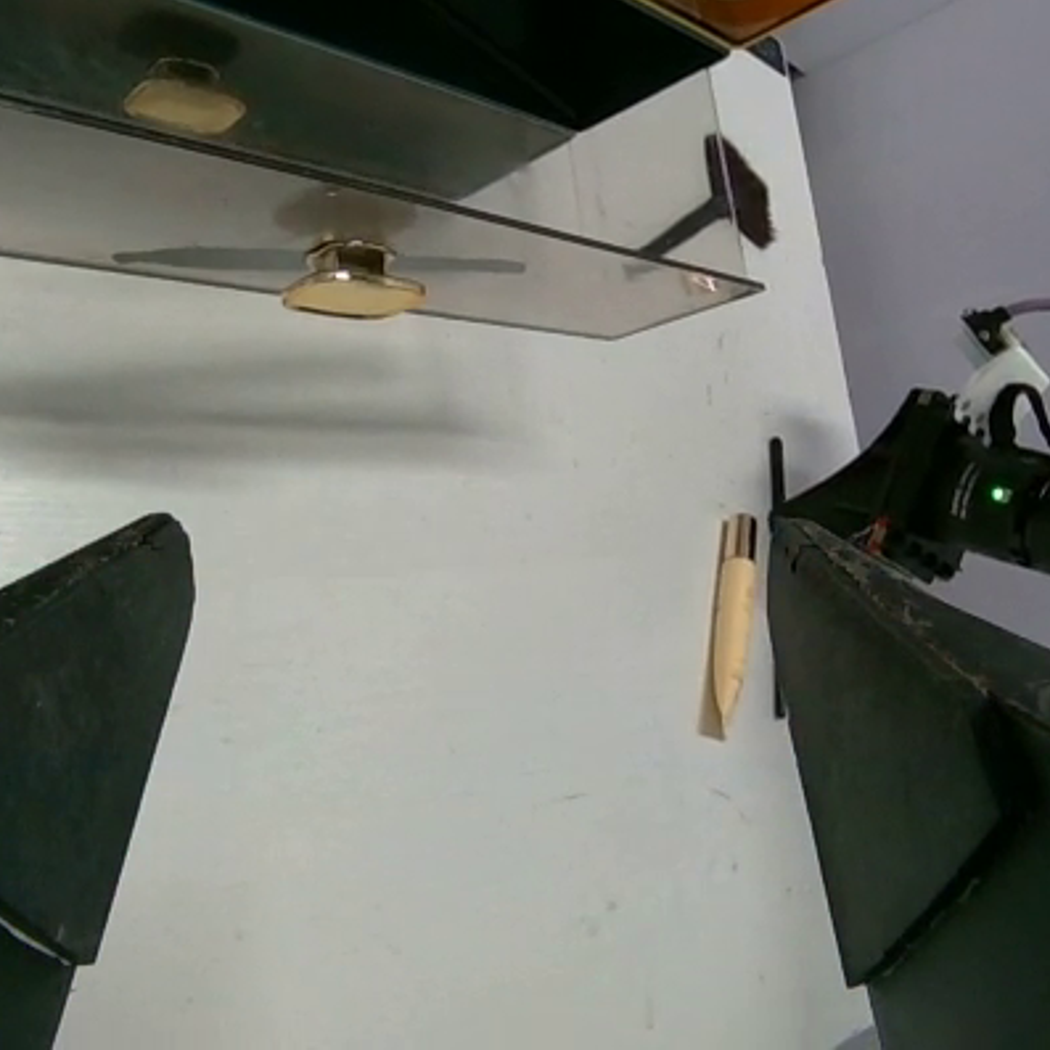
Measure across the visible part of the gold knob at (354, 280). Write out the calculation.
Actual size ≈ 2.2 cm
Opposite edges: (354, 242), (354, 318)
Apparent size = 318 - 242 = 76 px
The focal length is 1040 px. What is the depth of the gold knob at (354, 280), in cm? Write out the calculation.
Distance = focal length × actual size / apparent size = 1040 × 2.2 / 76 = 30.1 cm
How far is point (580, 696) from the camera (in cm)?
48.5
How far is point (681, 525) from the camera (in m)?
0.577
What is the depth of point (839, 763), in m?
0.115
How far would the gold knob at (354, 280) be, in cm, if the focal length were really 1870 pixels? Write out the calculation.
Distance = focal length × actual size / apparent size = 1870 × 2.2 / 76 = 54.1 cm
